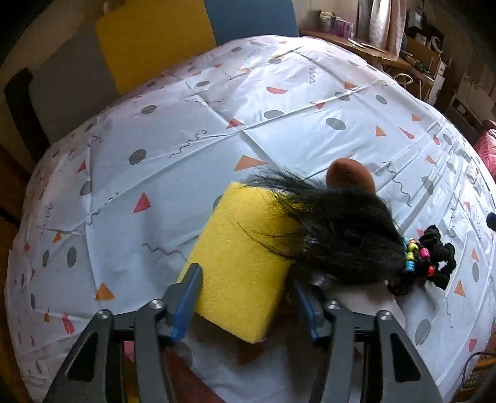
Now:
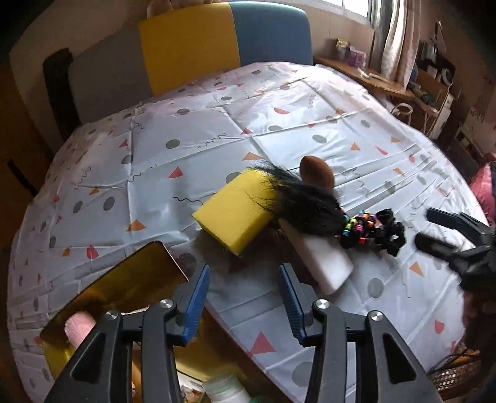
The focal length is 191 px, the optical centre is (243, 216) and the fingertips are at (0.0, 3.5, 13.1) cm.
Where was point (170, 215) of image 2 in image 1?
[141, 275]
